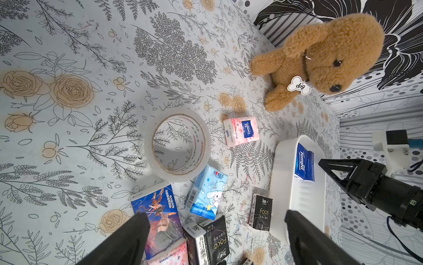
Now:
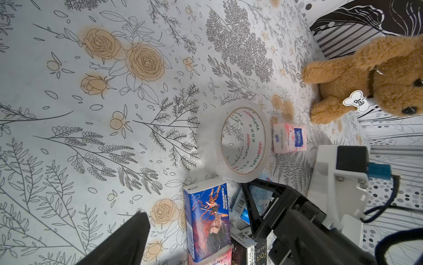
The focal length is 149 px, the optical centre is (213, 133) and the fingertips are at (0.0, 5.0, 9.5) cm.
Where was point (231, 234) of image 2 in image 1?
[185, 229]
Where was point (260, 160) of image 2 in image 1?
[201, 158]
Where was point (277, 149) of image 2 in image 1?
[229, 143]
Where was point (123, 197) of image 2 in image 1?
[67, 216]
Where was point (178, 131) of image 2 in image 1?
[117, 146]
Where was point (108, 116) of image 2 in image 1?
[39, 147]
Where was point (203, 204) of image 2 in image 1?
[146, 207]
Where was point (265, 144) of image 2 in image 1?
[205, 143]
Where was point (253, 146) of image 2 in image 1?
[198, 146]
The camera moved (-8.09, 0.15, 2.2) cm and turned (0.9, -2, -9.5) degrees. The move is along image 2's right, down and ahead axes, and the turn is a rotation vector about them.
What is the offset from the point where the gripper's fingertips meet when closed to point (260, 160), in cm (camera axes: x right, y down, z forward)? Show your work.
Match in image 1: (201, 158)
Lens distortion: small
With the camera's turn undone = (201, 158) rotated by (-0.9, 2, 9.5) degrees = (202, 158)
Disparity in x = 202 - 260 = -58 px
Pixels from centre = 202 - 213 = -11 px
Depth = (focal length * move right - pixels from centre * move ahead) / disparity = (149 * (-8.09) - (-11) * 2.2) / (-58) = (-1205.41 - (-24.2)) / (-58) = -1181.21 / (-58) = 20.4 cm
Right of the camera ~ 6.4 cm
Down from the camera ~ 3.5 cm
Offset = (right, down, depth) - fingertips = (6.4, 3.5, 20.4) - (0.0, 5.0, 9.5) = (6.4, -1.5, 10.9) cm
Between the fingers? no
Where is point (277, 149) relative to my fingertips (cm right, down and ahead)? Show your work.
Match in image 1: (229, 143)
Lens distortion: small
With the camera's turn undone = (229, 143) rotated by (-0.9, 2, 9.5) degrees = (232, 148)
Disparity in x = 232 - 277 = -45 px
Pixels from centre = 232 - 213 = 19 px
Depth = (focal length * move right - pixels from centre * move ahead) / disparity = (149 * (-8.09) - 19 * 2.2) / (-45) = (-1205.41 - 41.8) / (-45) = -1247.21 / (-45) = 27.7 cm
Right of the camera ~ 11.9 cm
Down from the camera ~ 2.8 cm
Offset = (right, down, depth) - fingertips = (11.9, 2.8, 27.7) - (0.0, 5.0, 9.5) = (11.9, -2.2, 18.2) cm
Between the fingers? no
